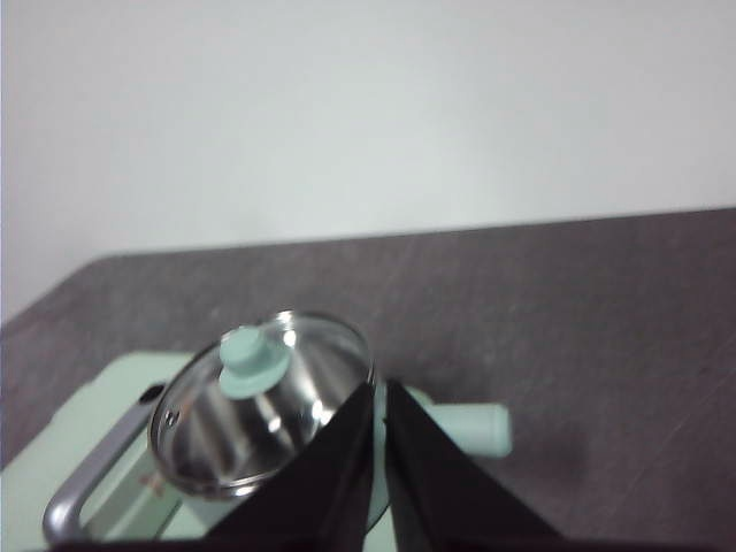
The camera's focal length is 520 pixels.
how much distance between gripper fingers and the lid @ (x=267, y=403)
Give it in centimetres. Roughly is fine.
23 centimetres
